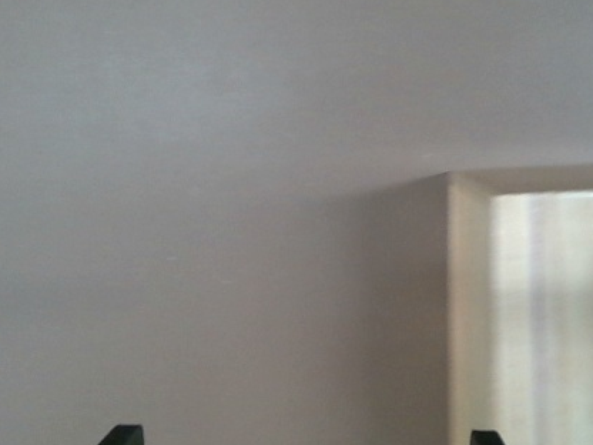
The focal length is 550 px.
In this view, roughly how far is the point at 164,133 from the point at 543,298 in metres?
0.42

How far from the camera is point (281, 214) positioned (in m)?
0.61

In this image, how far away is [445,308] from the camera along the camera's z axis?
59.8 centimetres

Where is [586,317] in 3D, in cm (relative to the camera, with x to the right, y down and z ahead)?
(20.7, 6.8, 37.4)

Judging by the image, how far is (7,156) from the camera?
0.63 m

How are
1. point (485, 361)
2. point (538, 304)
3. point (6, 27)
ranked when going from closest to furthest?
point (538, 304) < point (485, 361) < point (6, 27)

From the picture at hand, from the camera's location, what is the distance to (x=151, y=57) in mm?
597

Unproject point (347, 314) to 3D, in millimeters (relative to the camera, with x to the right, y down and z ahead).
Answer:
(57, 104, 614)

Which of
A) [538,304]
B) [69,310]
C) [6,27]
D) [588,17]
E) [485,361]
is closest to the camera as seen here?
[538,304]

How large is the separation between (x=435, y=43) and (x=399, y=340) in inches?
12.57

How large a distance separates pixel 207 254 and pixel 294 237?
0.10 metres

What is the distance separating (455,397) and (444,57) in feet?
1.20

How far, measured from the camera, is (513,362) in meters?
0.39

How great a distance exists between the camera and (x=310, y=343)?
2.049 feet

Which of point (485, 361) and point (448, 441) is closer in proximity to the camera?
point (485, 361)

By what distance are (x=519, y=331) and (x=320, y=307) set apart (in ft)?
0.89

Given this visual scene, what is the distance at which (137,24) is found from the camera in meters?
0.59

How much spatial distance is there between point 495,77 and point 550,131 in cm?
8.1

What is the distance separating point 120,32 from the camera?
1.960 feet

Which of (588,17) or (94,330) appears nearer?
(588,17)

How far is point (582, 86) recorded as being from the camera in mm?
547

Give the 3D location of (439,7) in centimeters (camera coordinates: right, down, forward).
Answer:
(14.4, -21.5, 55.4)

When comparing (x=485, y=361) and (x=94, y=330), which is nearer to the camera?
(x=485, y=361)
